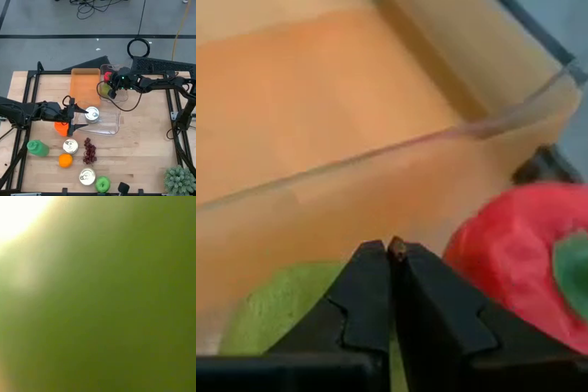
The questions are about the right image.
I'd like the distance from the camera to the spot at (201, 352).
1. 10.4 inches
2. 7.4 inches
2.
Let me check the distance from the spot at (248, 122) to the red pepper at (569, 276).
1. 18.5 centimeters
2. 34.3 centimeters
1.
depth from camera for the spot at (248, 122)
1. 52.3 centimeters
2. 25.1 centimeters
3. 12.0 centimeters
2.
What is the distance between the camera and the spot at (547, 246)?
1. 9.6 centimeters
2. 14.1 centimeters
2.
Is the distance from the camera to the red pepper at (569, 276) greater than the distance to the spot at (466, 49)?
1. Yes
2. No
2.
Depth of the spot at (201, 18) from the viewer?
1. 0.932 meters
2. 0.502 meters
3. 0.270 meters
3.
